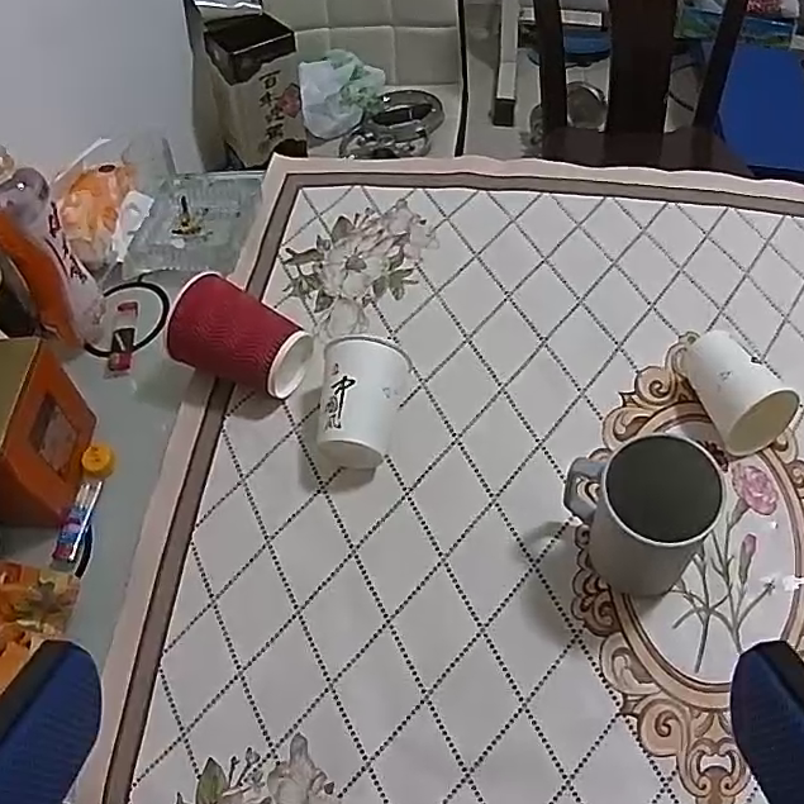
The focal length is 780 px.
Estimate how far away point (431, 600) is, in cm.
55.4
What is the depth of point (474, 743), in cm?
49.1
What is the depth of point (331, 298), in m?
0.728
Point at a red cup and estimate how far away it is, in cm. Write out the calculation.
Pixel: (218, 329)
Edge pixels: (225, 378), (255, 297)
Size in the image = sqrt((255 - 225)^2 + (378 - 297)^2) = 86 px
Actual size ≈ 7.2 cm
Distance = focal length * actual size / size in the image = 780 * 7.2 / 86 = 65.3 cm
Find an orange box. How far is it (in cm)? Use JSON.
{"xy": [8, 437], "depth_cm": 52.9}
